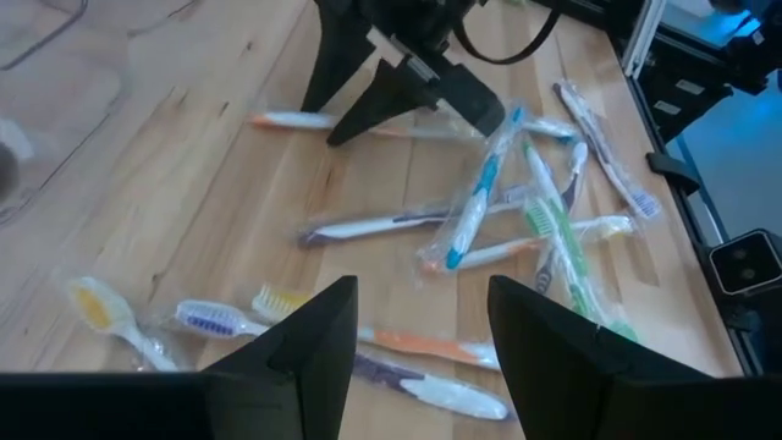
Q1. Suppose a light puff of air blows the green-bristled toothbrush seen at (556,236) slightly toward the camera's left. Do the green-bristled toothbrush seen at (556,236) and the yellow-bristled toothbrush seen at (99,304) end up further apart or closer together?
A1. closer together

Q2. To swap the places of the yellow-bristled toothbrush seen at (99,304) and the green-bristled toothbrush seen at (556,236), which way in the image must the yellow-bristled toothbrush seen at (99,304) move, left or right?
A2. right

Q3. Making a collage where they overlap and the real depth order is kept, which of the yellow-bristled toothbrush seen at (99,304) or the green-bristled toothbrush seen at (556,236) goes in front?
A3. the yellow-bristled toothbrush

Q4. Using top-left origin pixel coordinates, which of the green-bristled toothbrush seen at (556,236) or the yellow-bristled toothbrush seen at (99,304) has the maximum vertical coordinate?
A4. the yellow-bristled toothbrush

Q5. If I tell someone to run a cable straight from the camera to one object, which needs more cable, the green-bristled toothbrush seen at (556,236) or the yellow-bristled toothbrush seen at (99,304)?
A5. the green-bristled toothbrush

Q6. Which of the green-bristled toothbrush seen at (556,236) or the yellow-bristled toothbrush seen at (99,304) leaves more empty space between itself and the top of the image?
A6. the yellow-bristled toothbrush

